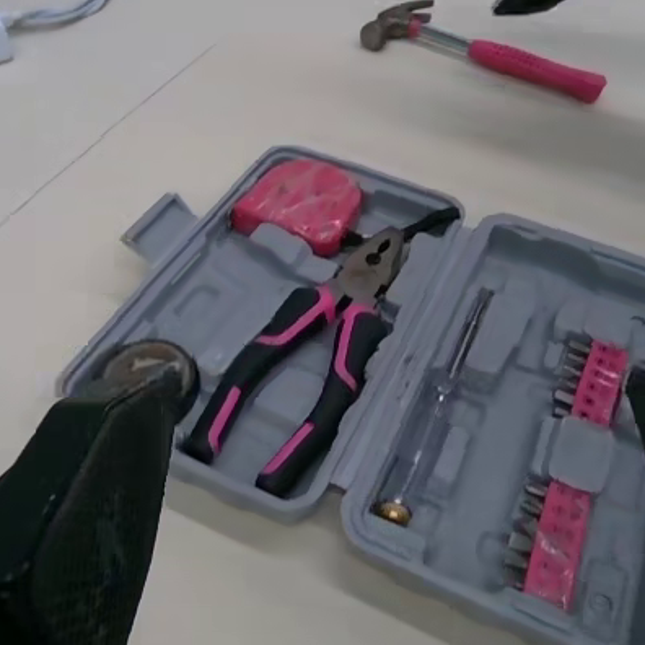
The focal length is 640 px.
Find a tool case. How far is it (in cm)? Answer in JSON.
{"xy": [215, 282], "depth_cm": 30.9}
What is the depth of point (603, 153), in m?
0.412
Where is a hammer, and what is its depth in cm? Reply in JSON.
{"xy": [401, 21], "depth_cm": 49.0}
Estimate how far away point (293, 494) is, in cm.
24.5
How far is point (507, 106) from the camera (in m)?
0.443
